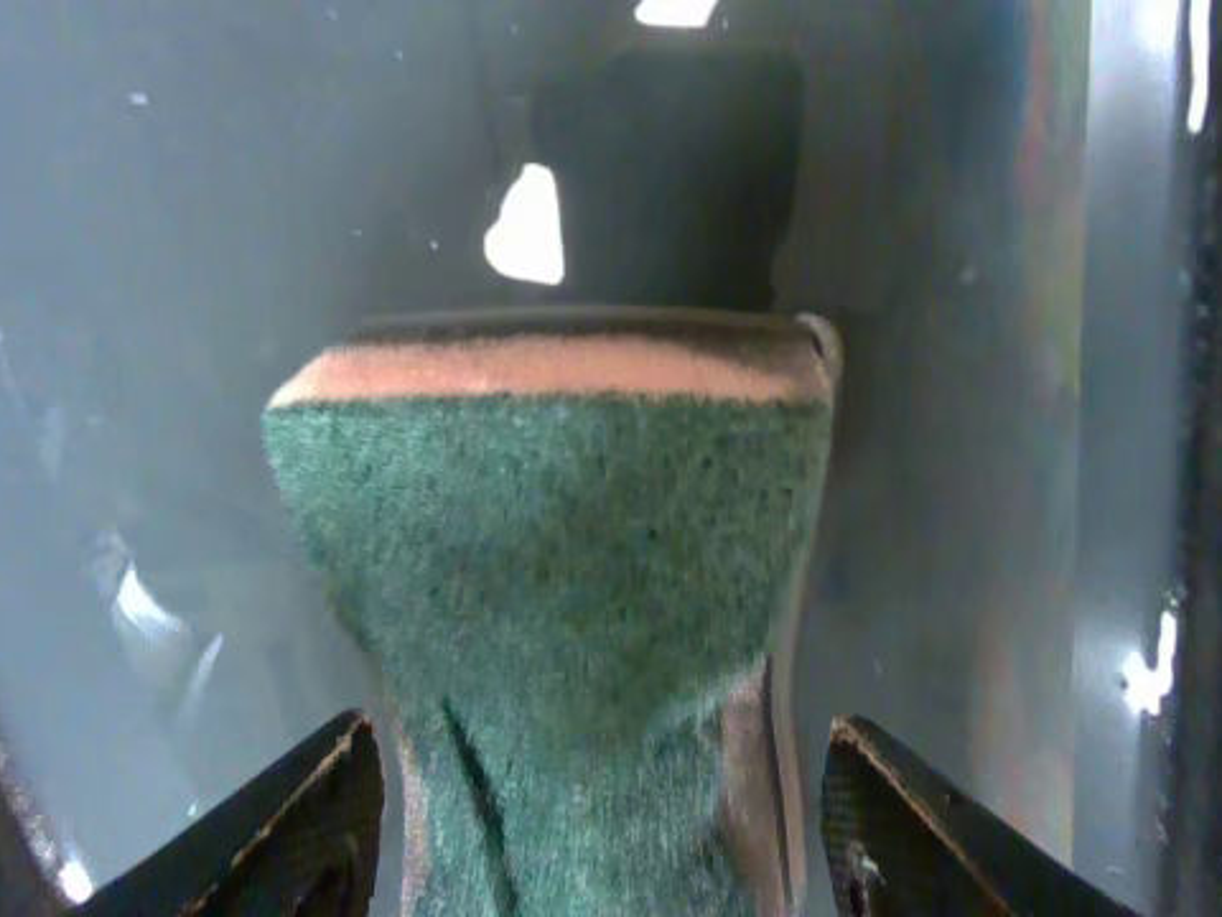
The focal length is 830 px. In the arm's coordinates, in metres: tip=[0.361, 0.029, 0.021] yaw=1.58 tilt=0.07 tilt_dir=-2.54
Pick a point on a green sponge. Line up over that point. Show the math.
Green sponge: pixel (553, 587)
Going straight down, the gripper lands at: (596, 758)
Gap right in the picture ≈ -0.004 m
Gap up in the picture ≈ 0.026 m
Picture right, in the arm's axes = (cos(yaw), sin(yaw)) = (cos(1.58), sin(1.58)) = (-0.009, 1.000)
Picture up, in the arm's axes = (-sin(yaw), cos(yaw)) = (-1.000, -0.009)
Move = gap right × picture right + gap up × picture up = -0.004 × (-0.009, 1.000) + 0.026 × (-1.000, -0.009) = (-0.026, -0.004) m
Goal = tip + move = (0.361, 0.029) + (-0.026, -0.004) = (0.335, 0.025) m
Length of the move = √((-0.026)² + (-0.004)²) = 0.026 m
Lined up before the move (within 0.02 m)? 0.026 ≥ 0.02, so no
